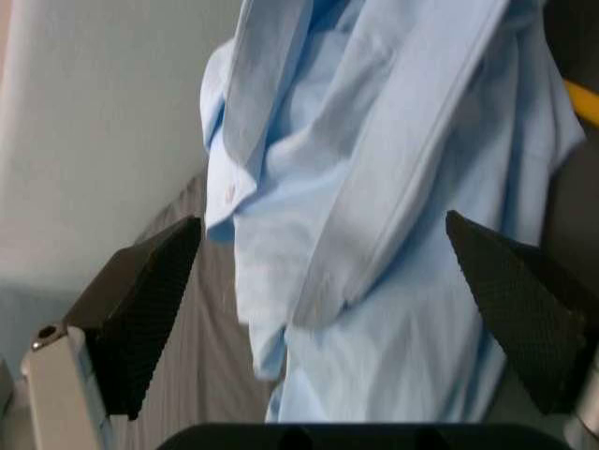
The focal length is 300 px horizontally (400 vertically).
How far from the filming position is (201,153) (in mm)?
714

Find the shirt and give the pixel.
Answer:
[374, 187]
